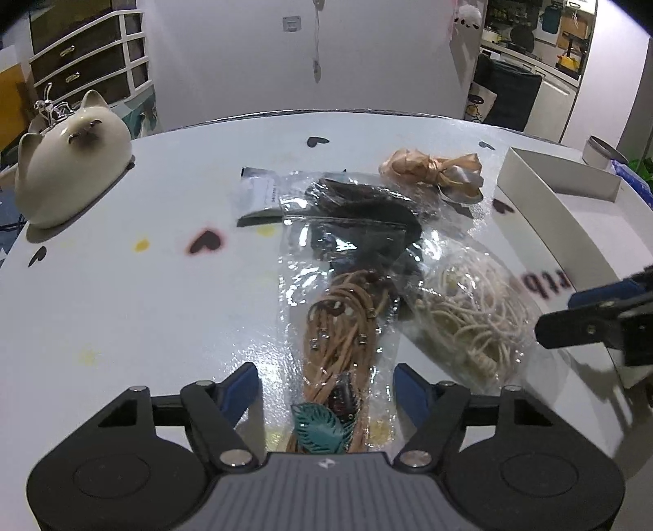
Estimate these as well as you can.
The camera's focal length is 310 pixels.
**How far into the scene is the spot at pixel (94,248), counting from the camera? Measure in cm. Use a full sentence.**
In camera coordinates, the spot at pixel (94,248) has a depth of 22.5 cm.

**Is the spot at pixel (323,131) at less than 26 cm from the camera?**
no

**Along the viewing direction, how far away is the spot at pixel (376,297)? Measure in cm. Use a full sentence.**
In camera coordinates, the spot at pixel (376,297) has a depth of 17.7 cm.

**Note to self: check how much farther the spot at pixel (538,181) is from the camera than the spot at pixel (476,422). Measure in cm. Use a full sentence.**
In this image, the spot at pixel (538,181) is behind the spot at pixel (476,422) by roughly 15.0 cm.

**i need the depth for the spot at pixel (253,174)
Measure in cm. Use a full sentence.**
The spot at pixel (253,174) is at a depth of 26.6 cm.

